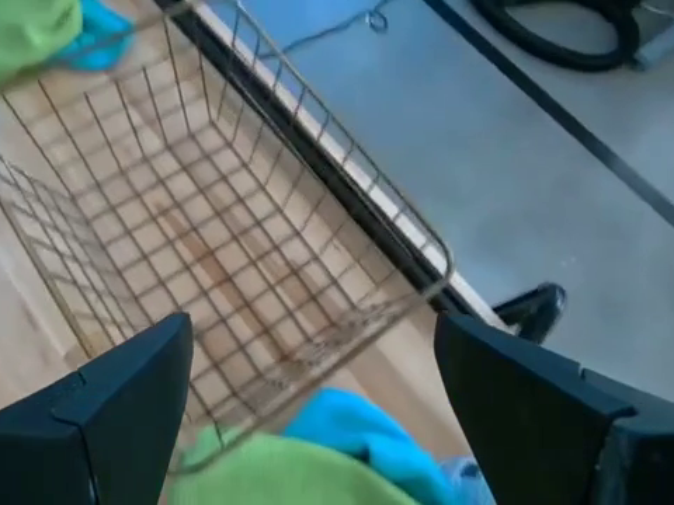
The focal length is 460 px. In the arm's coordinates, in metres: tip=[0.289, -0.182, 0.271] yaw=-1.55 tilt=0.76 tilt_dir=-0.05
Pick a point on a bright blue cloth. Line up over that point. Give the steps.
Bright blue cloth: pixel (341, 422)
Going straight down, the gripper lands at: (265, 412)
Error right in the image ≈ 0.058 m
Error up in the image ≈ -0.008 m
Image right, in the arm's axes = (cos(yaw), sin(yaw)) = (cos(-1.55), sin(-1.55)) = (0.021, -1.000)
Image up, in the arm's axes = (-sin(yaw), cos(yaw)) = (1.000, 0.021)
Move = error right * image right + error up * image up = 0.058 * (0.021, -1.000) + (-0.008) * (1.000, 0.021) = (-0.007, -0.058) m
Target = tip + move = (0.289, -0.182) + (-0.007, -0.058) = (0.282, -0.240) m
Length of the move = sqrt((-0.007)^2 + (-0.058)^2) = 0.058 m
Lined up to begin with (within 0.02 m)? 0.058 >= 0.02, so no
